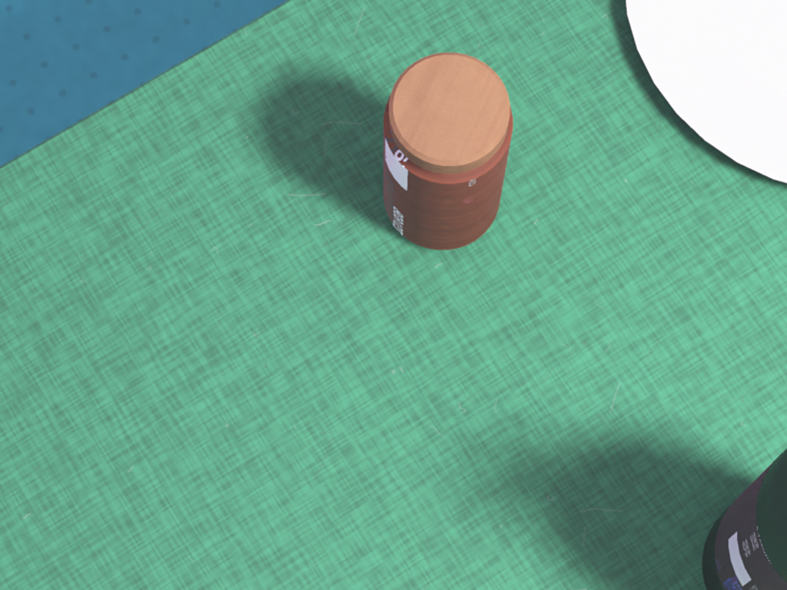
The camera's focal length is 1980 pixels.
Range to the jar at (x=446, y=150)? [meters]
0.908
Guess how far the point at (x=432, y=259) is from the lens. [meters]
1.032
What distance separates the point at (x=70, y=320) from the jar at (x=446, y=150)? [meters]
0.236
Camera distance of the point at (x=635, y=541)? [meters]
0.992
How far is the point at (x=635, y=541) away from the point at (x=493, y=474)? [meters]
0.078
